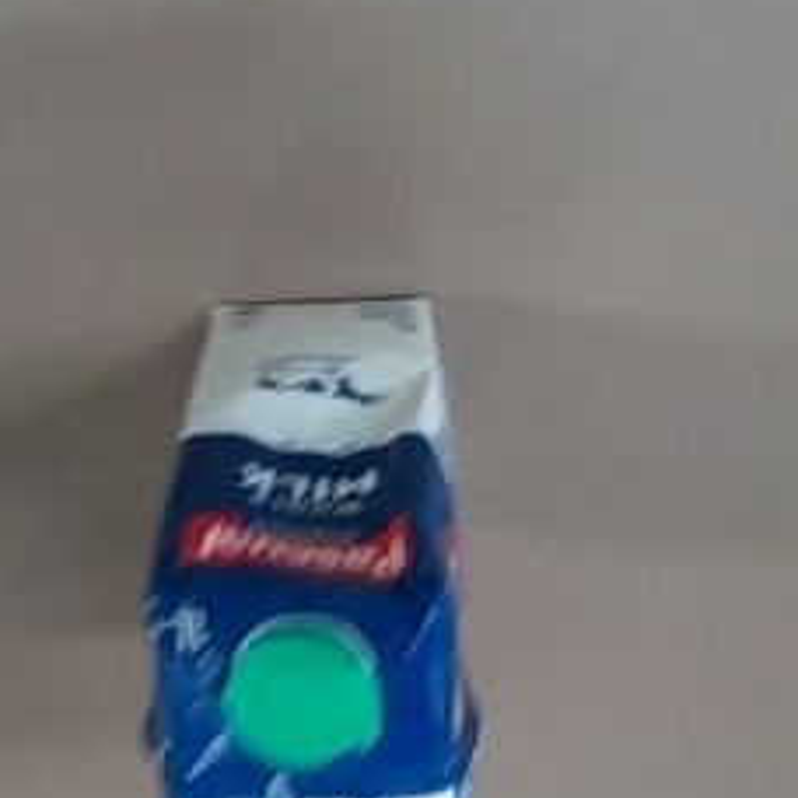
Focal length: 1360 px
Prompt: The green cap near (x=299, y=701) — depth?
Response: 30.0 centimeters

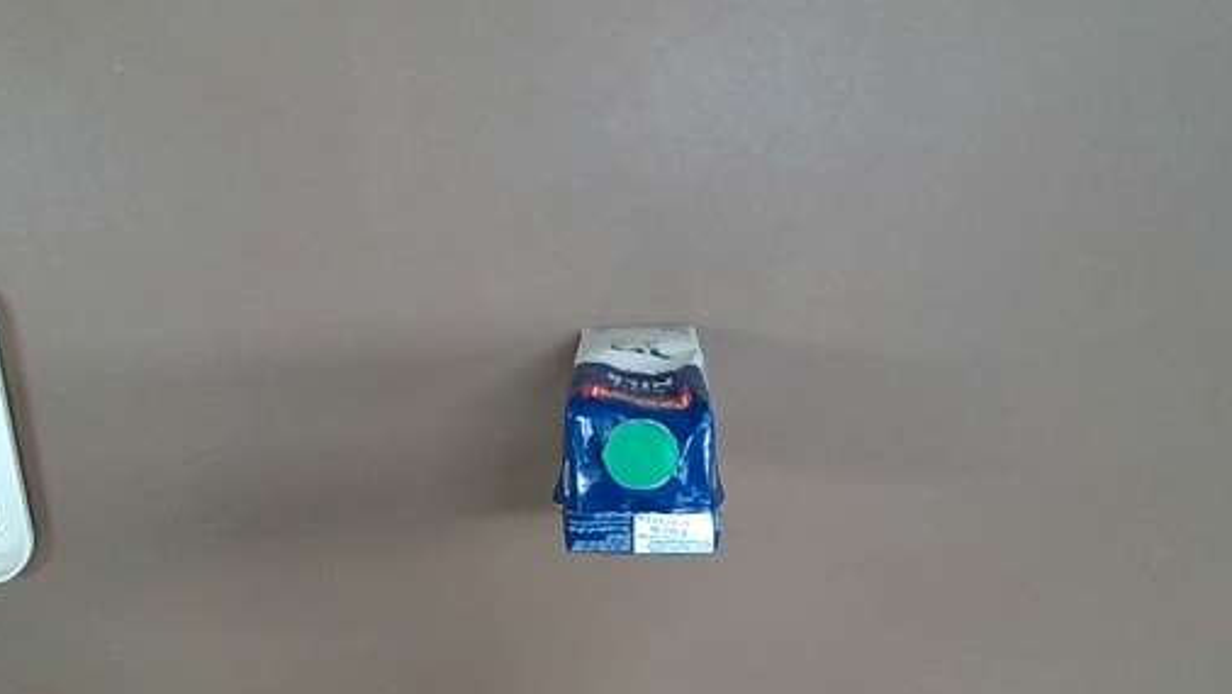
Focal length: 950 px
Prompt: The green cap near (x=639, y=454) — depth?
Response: 43.6 centimeters

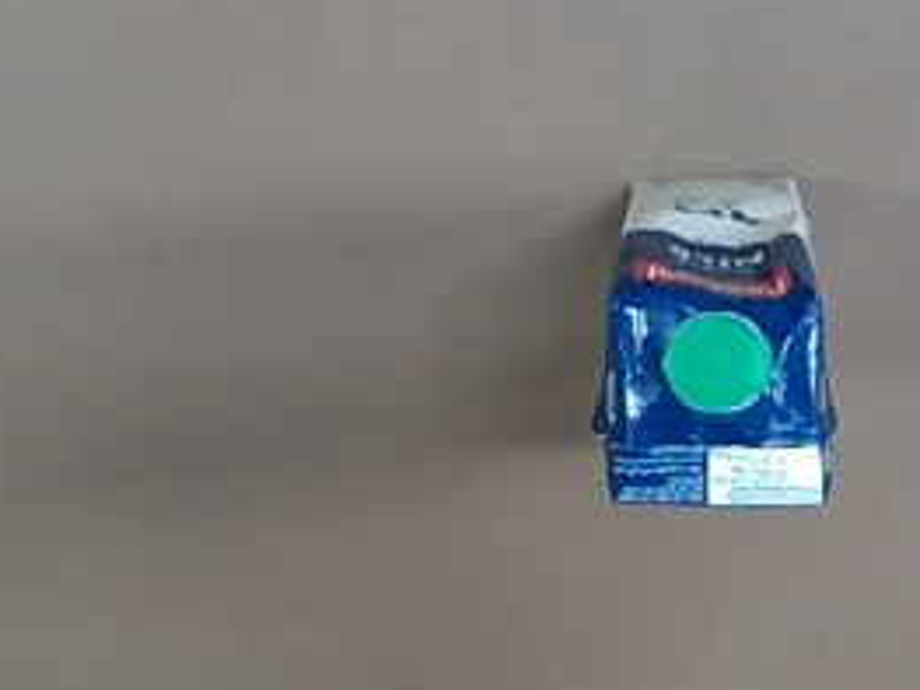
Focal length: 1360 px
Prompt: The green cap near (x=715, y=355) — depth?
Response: 43.5 centimeters

